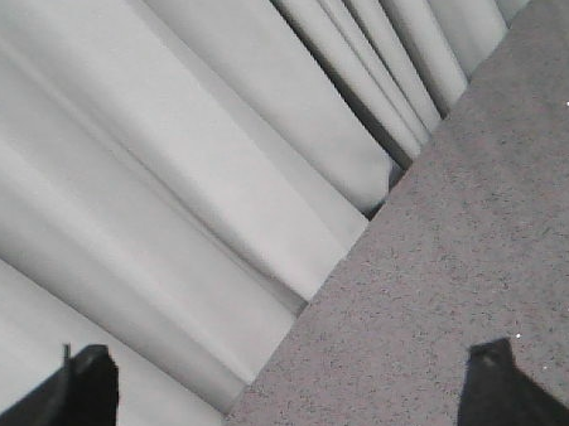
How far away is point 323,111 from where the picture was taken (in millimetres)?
735

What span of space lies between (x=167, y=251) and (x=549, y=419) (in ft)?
1.70

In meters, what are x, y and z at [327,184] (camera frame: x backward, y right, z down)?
(-0.708, 0.049, -0.032)

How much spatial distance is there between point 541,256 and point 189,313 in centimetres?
33.6

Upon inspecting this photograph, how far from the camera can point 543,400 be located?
0.09 metres

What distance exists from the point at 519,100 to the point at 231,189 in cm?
38.2

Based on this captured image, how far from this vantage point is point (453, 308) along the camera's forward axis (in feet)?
1.94

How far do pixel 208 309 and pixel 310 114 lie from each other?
0.853 feet

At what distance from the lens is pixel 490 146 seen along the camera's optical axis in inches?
28.69

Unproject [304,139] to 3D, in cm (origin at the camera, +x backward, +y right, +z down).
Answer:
(-72.9, 2.4, -8.7)

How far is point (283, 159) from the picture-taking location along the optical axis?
0.65 meters

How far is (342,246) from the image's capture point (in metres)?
0.72

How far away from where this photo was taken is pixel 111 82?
547 mm

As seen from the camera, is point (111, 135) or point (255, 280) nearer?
point (111, 135)

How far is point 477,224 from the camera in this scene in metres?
0.65

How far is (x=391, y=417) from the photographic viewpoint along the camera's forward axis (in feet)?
1.78

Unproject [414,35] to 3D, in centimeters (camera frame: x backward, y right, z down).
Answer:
(-79.9, 16.6, -22.7)

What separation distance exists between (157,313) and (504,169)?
403mm

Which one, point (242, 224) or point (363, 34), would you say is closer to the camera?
point (242, 224)

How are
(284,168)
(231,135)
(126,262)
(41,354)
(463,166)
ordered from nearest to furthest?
(41,354) → (126,262) → (231,135) → (284,168) → (463,166)

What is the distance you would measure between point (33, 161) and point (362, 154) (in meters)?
0.42

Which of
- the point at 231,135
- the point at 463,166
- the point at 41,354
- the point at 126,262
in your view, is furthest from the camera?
the point at 463,166
